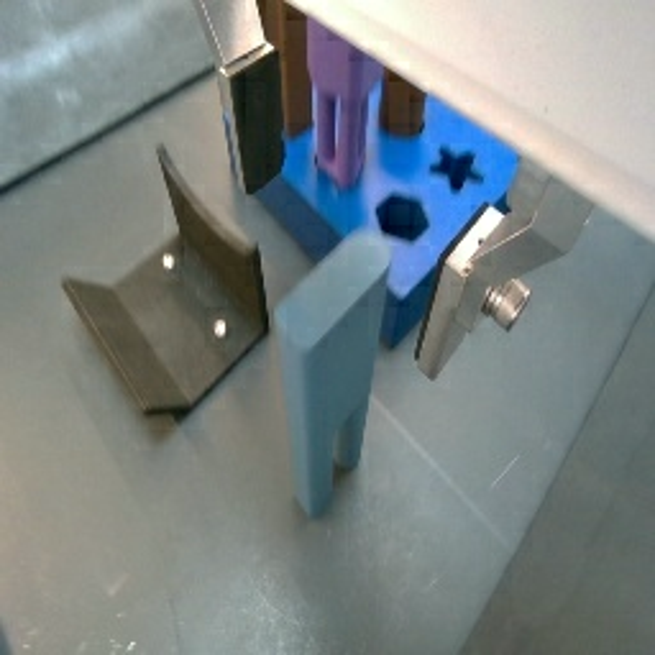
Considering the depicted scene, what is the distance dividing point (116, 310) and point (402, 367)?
0.23 metres

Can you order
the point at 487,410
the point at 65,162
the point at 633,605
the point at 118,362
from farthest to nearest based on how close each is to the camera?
1. the point at 65,162
2. the point at 487,410
3. the point at 118,362
4. the point at 633,605

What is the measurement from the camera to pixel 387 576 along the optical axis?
246 mm

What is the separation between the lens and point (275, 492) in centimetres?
27.0

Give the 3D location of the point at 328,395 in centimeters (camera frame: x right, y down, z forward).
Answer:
(0.4, 2.2, 17.4)

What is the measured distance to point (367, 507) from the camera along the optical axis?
0.27 metres

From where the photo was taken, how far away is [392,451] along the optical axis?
0.28 m

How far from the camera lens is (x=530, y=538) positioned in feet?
0.80

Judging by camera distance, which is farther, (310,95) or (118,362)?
(310,95)

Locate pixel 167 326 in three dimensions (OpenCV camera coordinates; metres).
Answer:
(-0.123, -0.001, 0.322)

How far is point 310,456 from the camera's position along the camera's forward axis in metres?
0.20

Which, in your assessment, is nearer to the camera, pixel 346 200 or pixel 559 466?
pixel 559 466

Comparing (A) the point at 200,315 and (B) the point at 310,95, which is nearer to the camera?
(A) the point at 200,315

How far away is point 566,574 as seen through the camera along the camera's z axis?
21.8 cm

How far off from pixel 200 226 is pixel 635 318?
14.34 inches

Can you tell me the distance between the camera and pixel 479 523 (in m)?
0.26

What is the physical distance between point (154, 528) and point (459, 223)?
272mm

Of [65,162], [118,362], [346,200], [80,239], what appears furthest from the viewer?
[65,162]

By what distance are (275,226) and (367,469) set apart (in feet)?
0.64

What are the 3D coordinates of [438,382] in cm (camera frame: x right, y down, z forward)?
(9.1, 3.2, 30.6)

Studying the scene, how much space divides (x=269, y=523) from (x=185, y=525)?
0.181 ft

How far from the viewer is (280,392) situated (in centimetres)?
30.3

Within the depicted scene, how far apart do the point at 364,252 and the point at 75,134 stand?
41.2 centimetres
